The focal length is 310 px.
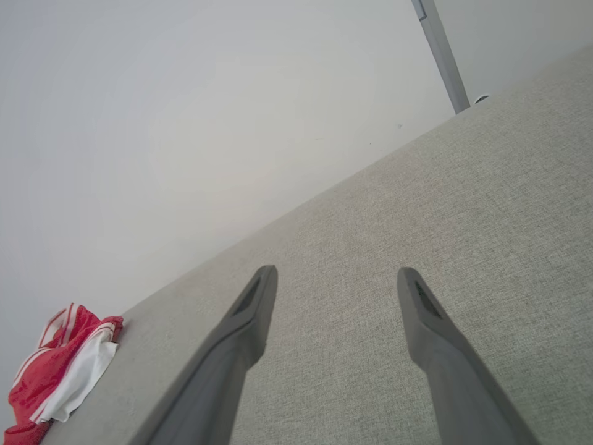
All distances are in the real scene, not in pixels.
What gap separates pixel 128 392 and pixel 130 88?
526mm

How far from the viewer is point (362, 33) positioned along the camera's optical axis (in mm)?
520

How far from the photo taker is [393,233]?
10.24 inches

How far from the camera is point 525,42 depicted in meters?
0.520

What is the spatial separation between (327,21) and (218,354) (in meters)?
0.581

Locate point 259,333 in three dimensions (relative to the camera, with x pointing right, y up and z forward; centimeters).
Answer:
(-1.0, -3.1, 8.4)

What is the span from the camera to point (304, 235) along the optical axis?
361mm

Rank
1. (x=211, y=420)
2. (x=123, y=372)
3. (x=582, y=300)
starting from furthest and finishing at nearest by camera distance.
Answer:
(x=123, y=372) > (x=582, y=300) > (x=211, y=420)

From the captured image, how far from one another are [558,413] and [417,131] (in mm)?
559

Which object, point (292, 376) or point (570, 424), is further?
point (292, 376)

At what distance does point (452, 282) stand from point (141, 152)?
677mm

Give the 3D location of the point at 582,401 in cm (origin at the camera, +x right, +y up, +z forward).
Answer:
(12.4, -7.7, 10.8)

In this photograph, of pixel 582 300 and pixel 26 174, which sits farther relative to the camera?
pixel 26 174

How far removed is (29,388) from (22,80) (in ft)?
1.788

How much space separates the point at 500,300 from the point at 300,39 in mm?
531

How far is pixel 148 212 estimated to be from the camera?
76.7cm

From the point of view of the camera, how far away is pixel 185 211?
0.755m

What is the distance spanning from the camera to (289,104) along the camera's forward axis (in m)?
0.597

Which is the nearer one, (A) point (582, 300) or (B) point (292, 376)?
(A) point (582, 300)

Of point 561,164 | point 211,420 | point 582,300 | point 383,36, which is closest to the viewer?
point 211,420

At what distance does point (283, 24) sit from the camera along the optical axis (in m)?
0.532

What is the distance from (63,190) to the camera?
75.0 centimetres

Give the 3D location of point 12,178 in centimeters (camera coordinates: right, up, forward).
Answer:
(-62.9, 9.7, 73.6)
